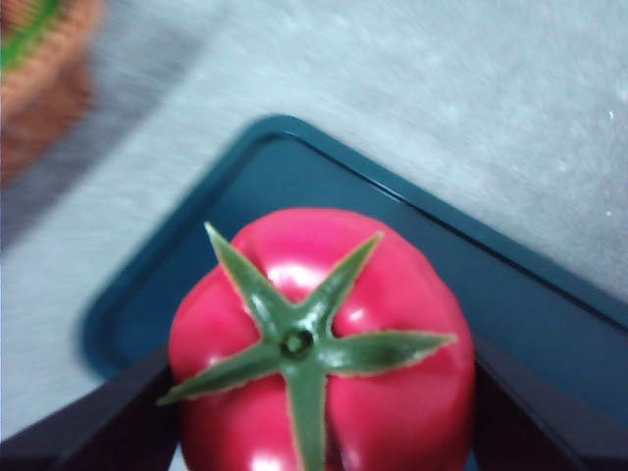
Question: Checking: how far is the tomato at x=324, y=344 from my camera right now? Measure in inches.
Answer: 3.6in

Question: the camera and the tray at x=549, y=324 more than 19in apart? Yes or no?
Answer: no

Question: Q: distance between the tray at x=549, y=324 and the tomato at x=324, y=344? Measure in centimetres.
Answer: 15.5cm

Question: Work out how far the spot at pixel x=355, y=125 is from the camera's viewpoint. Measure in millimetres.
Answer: 251mm

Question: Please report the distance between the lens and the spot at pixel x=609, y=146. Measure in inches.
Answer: 9.3in

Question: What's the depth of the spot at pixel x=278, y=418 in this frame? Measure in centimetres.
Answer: 8.9cm

